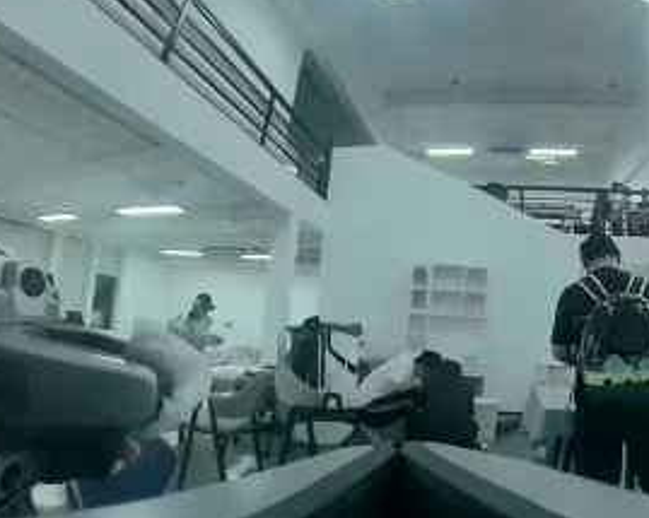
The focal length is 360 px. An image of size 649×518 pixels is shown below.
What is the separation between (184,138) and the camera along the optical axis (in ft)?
11.958

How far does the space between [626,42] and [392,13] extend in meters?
4.389

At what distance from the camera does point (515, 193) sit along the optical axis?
6641mm

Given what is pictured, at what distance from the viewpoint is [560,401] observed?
1855 mm

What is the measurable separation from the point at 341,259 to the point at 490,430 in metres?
3.322

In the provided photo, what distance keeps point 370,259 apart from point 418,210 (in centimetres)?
105.8

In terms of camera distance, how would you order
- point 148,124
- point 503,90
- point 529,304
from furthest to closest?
point 503,90
point 529,304
point 148,124

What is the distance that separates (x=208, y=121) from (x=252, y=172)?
2.873 feet

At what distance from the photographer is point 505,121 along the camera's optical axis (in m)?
7.437

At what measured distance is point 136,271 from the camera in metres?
8.567

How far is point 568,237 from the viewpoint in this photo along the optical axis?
4515 millimetres

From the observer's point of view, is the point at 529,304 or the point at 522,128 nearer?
the point at 529,304

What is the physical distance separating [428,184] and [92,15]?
4.675m

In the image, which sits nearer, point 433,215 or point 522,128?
point 433,215

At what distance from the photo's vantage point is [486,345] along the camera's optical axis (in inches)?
181.67

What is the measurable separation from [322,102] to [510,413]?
640.1cm

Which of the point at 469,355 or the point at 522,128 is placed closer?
the point at 469,355

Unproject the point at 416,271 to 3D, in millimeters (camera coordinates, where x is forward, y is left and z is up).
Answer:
(5239, -1350, -183)

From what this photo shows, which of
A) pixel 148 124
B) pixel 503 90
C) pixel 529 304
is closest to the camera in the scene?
pixel 148 124

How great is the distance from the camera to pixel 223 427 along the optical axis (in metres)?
2.588

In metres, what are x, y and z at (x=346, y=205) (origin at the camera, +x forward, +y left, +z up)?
(5.898, -0.343, 0.869)

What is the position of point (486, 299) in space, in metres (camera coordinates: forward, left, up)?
(4.732, -2.254, -0.590)

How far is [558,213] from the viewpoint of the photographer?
6303mm
